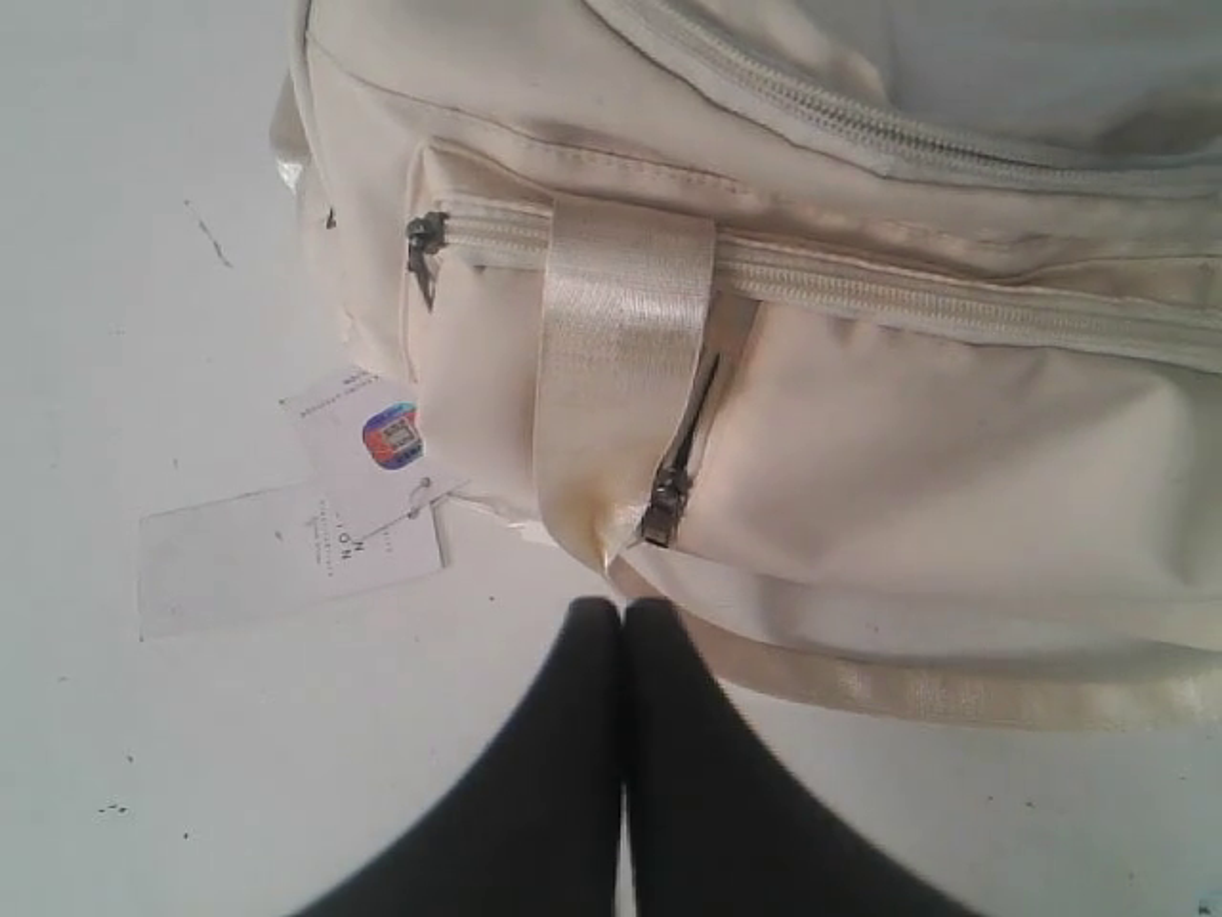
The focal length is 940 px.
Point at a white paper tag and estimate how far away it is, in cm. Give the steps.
Pixel: (273, 553)
Edges: (141, 579), (433, 521)
Apparent size = √((433 − 141)² + (579 − 521)²) = 298 px
Actual size ≈ 11.2 cm
Depth = focal length × actual size ÷ apparent size = 940 × 11.2 ÷ 298 = 35.3 cm
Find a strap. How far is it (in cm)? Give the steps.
Pixel: (631, 268)
Edges: (540, 378), (687, 397)
Apparent size = √((687 − 540)² + (397 − 378)²) = 148 px
Actual size ≈ 3.8 cm
Depth = focal length × actual size ÷ apparent size = 940 × 3.8 ÷ 148 = 24.1 cm
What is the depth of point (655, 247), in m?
0.221
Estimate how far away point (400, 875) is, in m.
0.063
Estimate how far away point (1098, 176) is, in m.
0.204
